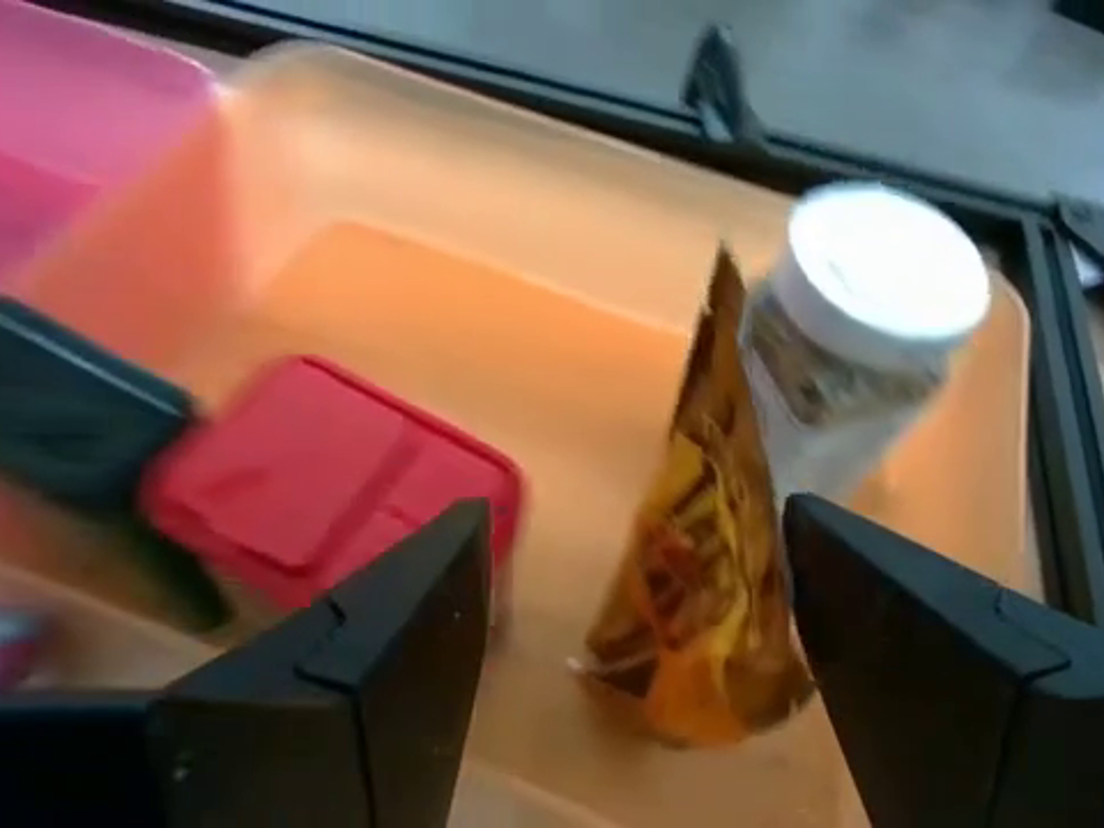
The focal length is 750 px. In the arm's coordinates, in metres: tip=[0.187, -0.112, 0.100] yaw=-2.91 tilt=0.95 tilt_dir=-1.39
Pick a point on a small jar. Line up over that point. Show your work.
Small jar: at (870, 302)
Spot straight below the gripper: (592, 713)
Error right in the image ~ 0.050 m
Error up in the image ~ 0.060 m
Image right, in the arm's axes = (cos(yaw), sin(yaw)) = (cos(-2.91), sin(-2.91)) = (-0.973, -0.230)
Image up, in the arm's axes = (-sin(yaw), cos(yaw)) = (0.230, -0.973)
Move = error right * image right + error up * image up = 0.050 * (-0.973, -0.230) + 0.060 * (0.230, -0.973) = (-0.035, -0.070) m
Goal = tip + move = (0.187, -0.112) + (-0.035, -0.070) = (0.152, -0.182) m
Distance to move = sqrt((-0.035)**2 + (-0.070)**2) = 0.078 m
Lined up already (within 0.02 m)? 0.078 >= 0.02, so no
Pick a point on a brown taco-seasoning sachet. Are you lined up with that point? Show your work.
Brown taco-seasoning sachet: at (695, 665)
Spot straight below the gripper: (592, 713)
Error right in the image ~ 0.017 m
Error up in the image ~ -0.004 m
Image right, in the arm's axes = (cos(yaw), sin(yaw)) = (cos(-2.91), sin(-2.91)) = (-0.973, -0.230)
Image up, in the arm's axes = (-sin(yaw), cos(yaw)) = (0.230, -0.973)
Move = error right * image right + error up * image up = 0.017 * (-0.973, -0.230) + (-0.004) * (0.230, -0.973) = (-0.017, 0.000) m
Goal = tip + move = (0.187, -0.112) + (-0.017, 0.000) = (0.170, -0.112) m
Distance to move = sqrt((-0.017)**2 + 0.000**2) = 0.017 m
Lined up (within 0.02 m)? 0.017 < 0.02, so yes
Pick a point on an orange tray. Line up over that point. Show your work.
Orange tray: at (385, 226)
Spot straight below the gripper: (592, 713)
Error right in the image ~ -0.083 m
Error up in the image ~ 0.182 m
Image right, in the arm's axes = (cos(yaw), sin(yaw)) = (cos(-2.91), sin(-2.91)) = (-0.973, -0.230)
Image up, in the arm's axes = (-sin(yaw), cos(yaw)) = (0.230, -0.973)
Move = error right * image right + error up * image up = -0.083 * (-0.973, -0.230) + 0.182 * (0.230, -0.973) = (0.123, -0.158) m
Goal = tip + move = (0.187, -0.112) + (0.123, -0.158) = (0.310, -0.270) m
Distance to move = sqrt(0.123**2 + (-0.158)**2) = 0.200 m
Lined up already (within 0.02 m)? 0.200 >= 0.02, so no
